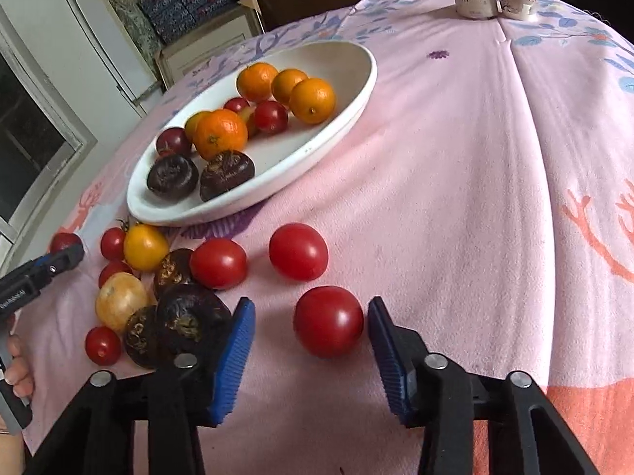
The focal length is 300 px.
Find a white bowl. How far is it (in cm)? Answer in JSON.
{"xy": [352, 69], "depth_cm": 23.5}
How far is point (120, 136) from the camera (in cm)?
120.3
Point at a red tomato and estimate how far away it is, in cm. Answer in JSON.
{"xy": [327, 315], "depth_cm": 11.1}
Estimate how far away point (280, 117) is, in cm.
23.1
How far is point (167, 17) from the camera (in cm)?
115.3
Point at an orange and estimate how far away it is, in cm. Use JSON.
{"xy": [311, 102], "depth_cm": 20.5}
